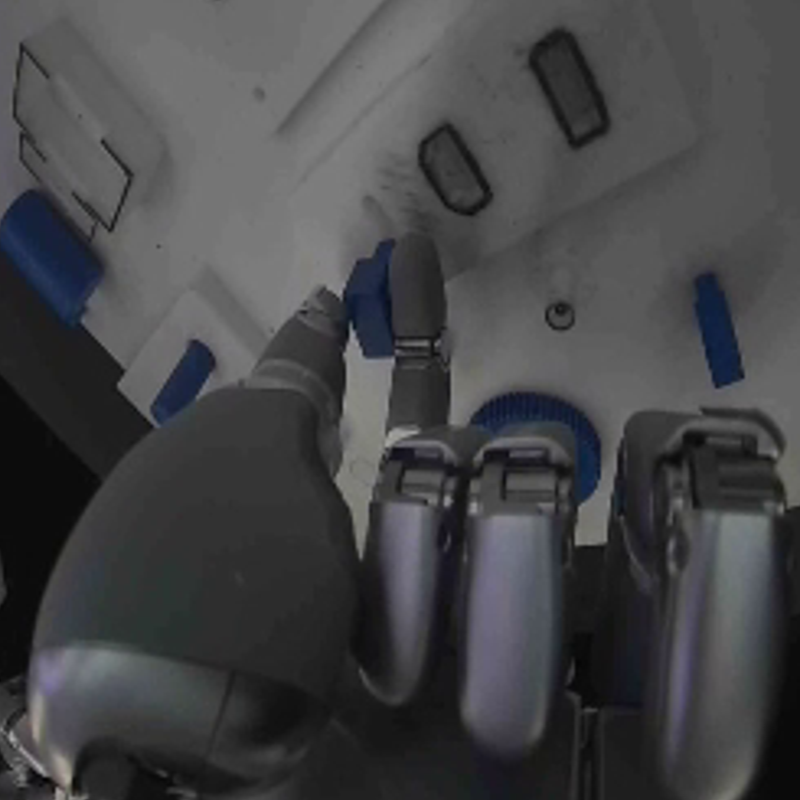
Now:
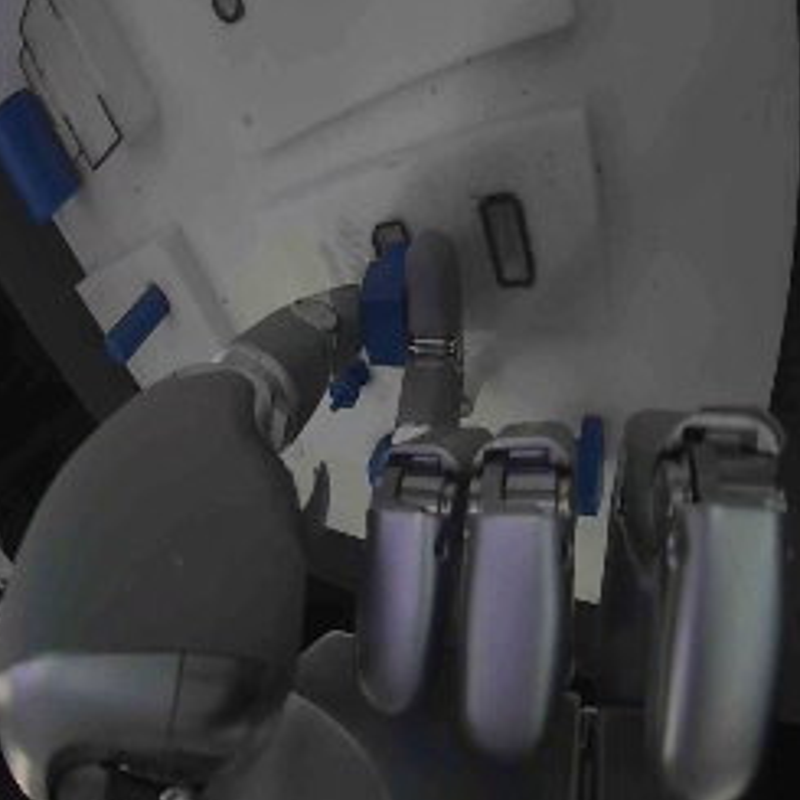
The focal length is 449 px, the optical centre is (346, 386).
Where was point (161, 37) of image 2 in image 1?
[154, 60]
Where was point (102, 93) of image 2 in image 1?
[104, 136]
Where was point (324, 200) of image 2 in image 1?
[359, 143]
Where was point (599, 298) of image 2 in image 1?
[681, 113]
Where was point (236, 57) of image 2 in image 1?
[233, 30]
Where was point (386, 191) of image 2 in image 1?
[424, 95]
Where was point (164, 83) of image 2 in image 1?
[166, 108]
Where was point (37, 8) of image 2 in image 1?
[27, 78]
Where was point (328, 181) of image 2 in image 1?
[358, 122]
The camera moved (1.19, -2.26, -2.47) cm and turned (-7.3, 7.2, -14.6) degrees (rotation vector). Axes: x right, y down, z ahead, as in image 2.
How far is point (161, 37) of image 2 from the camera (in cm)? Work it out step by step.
Same point in image 1: (154, 60)
Lens distortion: too large to triangulate
Estimated depth: about 14.0 cm
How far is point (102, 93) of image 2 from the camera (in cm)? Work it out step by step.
Same point in image 1: (104, 136)
Lens distortion: too large to triangulate
Estimated depth: about 14.5 cm
